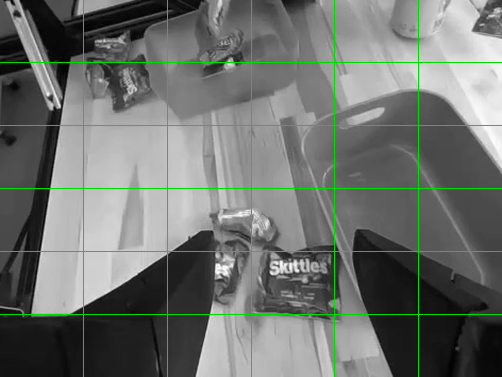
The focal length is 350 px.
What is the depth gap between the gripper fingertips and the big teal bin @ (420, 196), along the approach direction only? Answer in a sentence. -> In the gripper's forward direction, the gap from the tips to the big teal bin @ (420, 196) measures 23.7 cm.
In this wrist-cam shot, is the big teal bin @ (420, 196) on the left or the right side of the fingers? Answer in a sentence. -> Measured against the claw, the big teal bin @ (420, 196) lies right.
